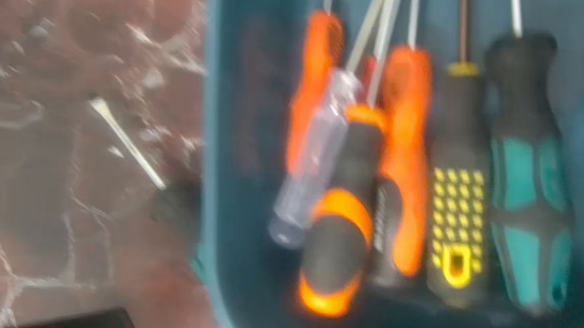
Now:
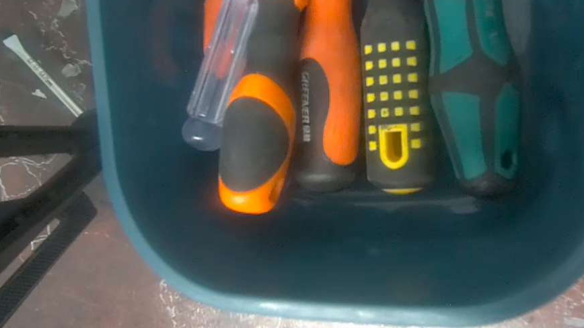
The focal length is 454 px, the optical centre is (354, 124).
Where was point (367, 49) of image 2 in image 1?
[438, 174]
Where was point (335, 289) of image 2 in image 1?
out of view
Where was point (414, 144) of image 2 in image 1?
[474, 266]
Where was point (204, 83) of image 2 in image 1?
[290, 186]
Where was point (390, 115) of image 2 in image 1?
[455, 237]
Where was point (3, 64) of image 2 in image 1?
[84, 120]
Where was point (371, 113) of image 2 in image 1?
[437, 232]
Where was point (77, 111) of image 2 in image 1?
[152, 175]
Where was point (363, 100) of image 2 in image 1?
[430, 218]
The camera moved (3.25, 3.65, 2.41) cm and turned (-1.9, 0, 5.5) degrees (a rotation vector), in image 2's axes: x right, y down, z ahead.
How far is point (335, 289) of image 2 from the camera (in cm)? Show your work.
Match in image 1: out of view, so can't triangulate
Depth ≈ 14.2 cm
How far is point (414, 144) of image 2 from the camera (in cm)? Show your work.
Match in image 1: (474, 266)
Lens distortion: small, but non-square pixels can throw off triangulation
Depth ≈ 16.3 cm
